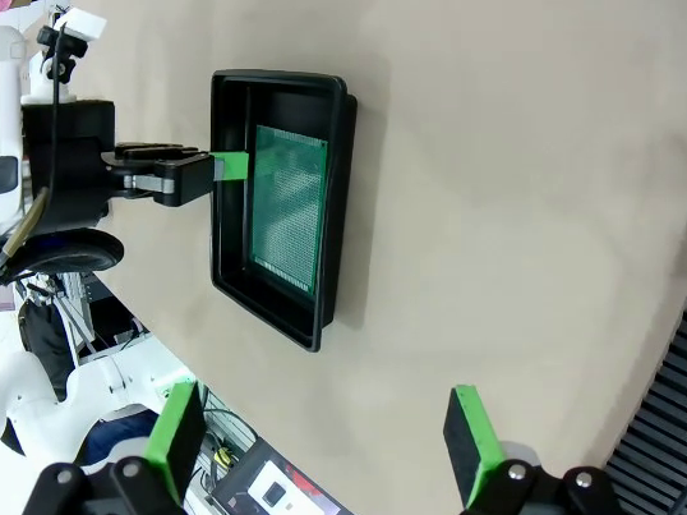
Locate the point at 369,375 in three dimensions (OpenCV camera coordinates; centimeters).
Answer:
(2.0, 8.8, 33.5)

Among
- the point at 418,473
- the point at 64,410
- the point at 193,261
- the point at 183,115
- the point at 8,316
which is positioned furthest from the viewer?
the point at 8,316

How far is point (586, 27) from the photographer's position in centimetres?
17.4

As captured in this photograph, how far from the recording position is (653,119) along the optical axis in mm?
166

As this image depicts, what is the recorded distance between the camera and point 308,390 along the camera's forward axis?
39.4 centimetres

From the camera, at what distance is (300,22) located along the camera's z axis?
0.971 ft

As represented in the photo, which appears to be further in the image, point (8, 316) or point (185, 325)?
point (8, 316)

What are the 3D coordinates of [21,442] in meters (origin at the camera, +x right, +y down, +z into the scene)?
(-0.575, 0.332, 0.627)

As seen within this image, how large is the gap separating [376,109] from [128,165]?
0.165m

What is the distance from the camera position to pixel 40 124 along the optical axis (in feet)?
0.747

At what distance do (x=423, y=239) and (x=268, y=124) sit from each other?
15.8 cm

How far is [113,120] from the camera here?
10.99 inches

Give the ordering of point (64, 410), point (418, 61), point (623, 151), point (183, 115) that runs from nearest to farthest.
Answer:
point (623, 151) < point (418, 61) < point (183, 115) < point (64, 410)

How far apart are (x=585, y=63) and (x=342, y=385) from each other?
0.287 meters

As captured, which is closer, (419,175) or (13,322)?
(419,175)

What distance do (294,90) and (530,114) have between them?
0.565ft

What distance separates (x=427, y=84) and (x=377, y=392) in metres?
0.218

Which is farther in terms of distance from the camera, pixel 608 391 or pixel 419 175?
pixel 419 175

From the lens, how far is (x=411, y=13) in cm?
23.7

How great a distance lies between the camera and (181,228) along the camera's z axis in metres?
0.489

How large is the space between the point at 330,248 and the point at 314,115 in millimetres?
95

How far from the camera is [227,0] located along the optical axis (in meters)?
0.343

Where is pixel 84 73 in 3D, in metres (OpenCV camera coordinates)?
(-0.427, -0.312, 0.636)
